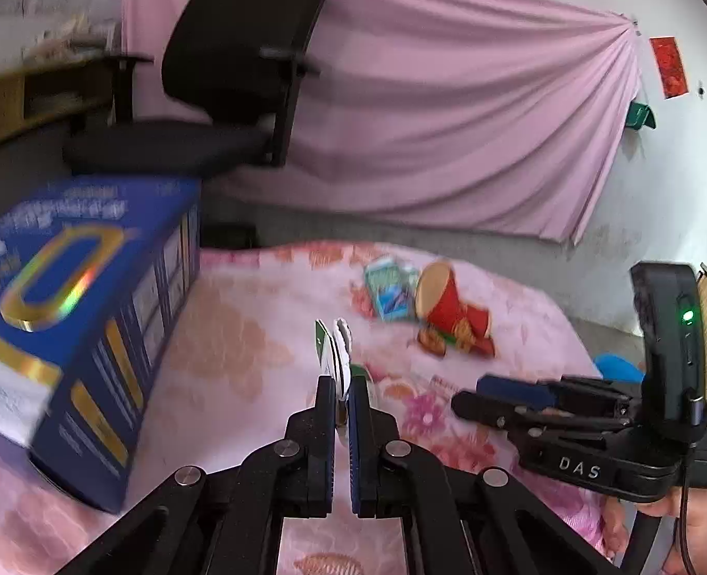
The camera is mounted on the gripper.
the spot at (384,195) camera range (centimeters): 104.1
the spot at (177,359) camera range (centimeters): 15.7
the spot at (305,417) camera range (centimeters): 9.0
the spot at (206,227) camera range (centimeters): 98.7
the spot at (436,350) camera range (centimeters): 23.3
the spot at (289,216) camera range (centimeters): 114.5
